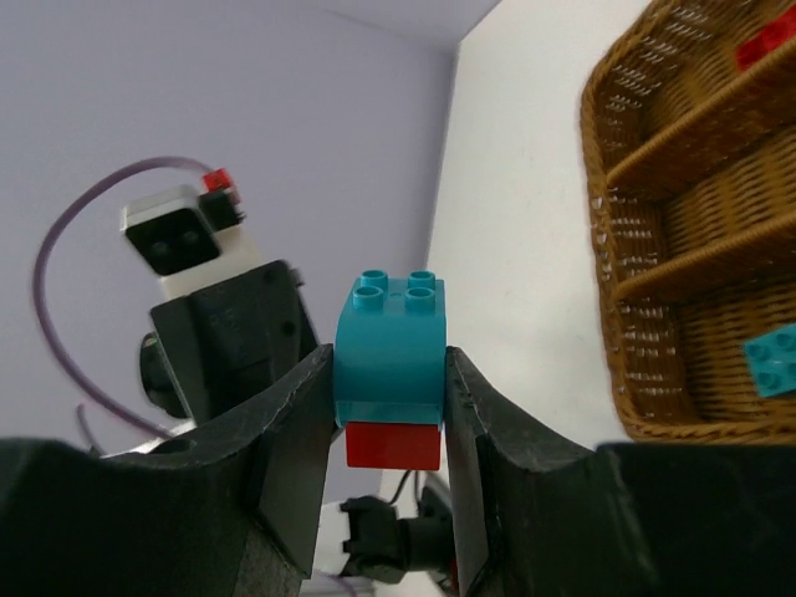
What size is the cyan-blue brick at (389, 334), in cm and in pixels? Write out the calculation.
Physical size ≈ 4.9 cm
Edge pixels: (389, 279), (389, 422)
Size in the image = 422 - 279 = 143 px
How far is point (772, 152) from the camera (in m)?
0.294
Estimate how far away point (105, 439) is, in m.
0.727
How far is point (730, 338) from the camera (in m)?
0.303
